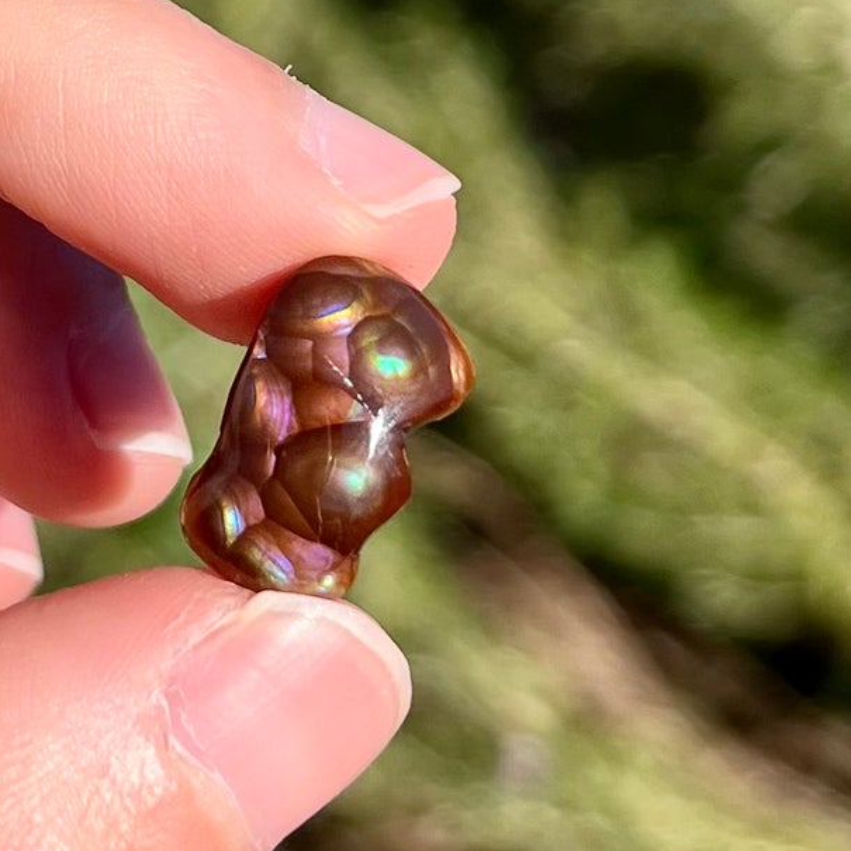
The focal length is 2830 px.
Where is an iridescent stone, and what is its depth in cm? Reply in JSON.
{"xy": [321, 429], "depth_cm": 17.2}
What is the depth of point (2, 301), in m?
0.212
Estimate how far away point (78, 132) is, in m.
0.194
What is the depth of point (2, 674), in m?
0.164
